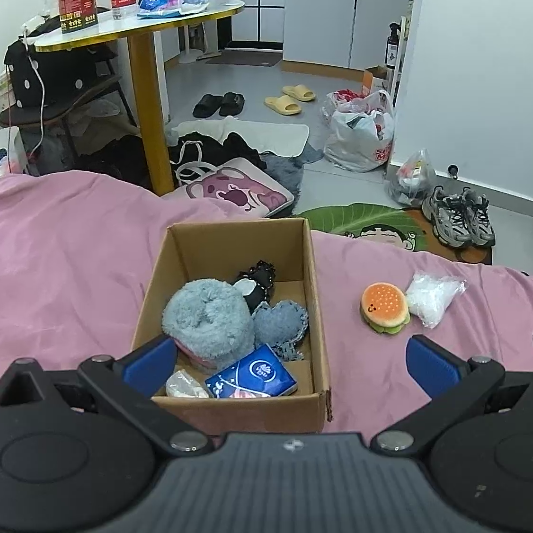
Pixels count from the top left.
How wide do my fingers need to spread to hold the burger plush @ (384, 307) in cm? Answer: 5.3cm
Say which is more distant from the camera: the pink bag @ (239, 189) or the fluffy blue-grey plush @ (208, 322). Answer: The more distant is the pink bag.
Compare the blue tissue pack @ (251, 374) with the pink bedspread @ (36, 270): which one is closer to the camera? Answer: The nearer one is the blue tissue pack.
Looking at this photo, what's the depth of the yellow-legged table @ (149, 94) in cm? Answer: 83.9cm, roughly.
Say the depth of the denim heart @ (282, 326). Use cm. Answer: Somewhere near 33.5cm.
